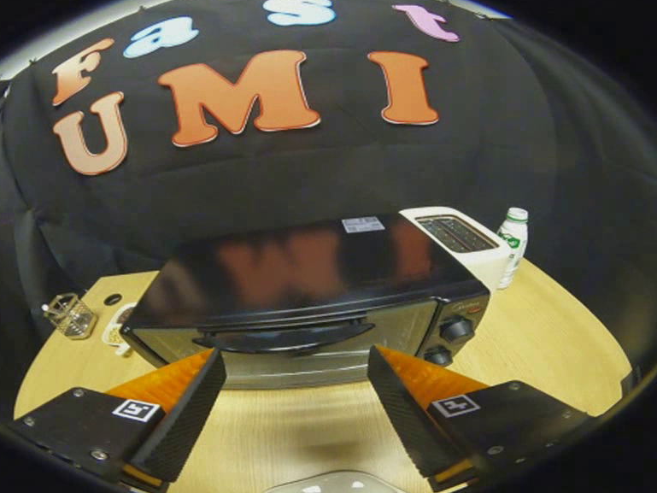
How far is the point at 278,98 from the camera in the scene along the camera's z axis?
616 mm

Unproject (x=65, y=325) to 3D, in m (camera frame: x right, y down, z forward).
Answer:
(-0.660, 0.227, 0.444)

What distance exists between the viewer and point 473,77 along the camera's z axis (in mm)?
627

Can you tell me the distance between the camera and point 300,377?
30.6cm

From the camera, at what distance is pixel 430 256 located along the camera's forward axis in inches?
12.13

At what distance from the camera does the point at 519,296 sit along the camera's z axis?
1.604ft

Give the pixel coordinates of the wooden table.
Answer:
(296, 435)

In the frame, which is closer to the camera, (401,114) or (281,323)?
(281,323)

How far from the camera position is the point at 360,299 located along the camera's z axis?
0.813 feet

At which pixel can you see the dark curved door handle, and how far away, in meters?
[288,337], 0.223 meters

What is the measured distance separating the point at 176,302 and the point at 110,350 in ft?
1.252

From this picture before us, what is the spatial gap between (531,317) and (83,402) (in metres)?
0.612

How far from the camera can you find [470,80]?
634 mm

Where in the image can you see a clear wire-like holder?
[70,315]

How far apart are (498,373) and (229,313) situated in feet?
1.272

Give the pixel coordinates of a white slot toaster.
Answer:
(467, 239)

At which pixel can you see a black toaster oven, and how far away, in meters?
(305,281), 0.288 meters

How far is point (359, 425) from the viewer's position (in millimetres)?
279

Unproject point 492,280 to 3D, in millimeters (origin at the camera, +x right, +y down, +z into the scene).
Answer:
(279, 61, 412)

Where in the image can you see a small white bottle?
[513, 243]

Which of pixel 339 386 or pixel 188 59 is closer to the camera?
pixel 339 386

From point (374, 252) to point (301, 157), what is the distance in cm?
48.3

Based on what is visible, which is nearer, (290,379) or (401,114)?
(290,379)
